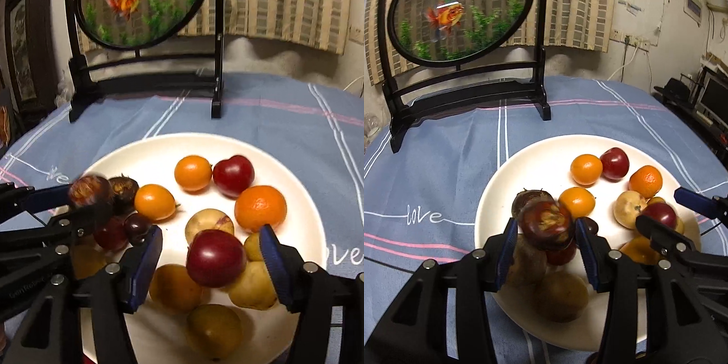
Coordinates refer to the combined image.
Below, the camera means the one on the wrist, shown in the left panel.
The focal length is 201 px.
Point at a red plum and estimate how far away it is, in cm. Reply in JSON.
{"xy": [216, 259], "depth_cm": 11.0}
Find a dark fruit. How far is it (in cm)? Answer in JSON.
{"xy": [89, 190], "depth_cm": 13.4}
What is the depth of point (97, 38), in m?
0.306
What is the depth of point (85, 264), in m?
0.124
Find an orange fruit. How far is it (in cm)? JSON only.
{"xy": [260, 208], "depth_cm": 15.3}
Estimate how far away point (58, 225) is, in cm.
8.4
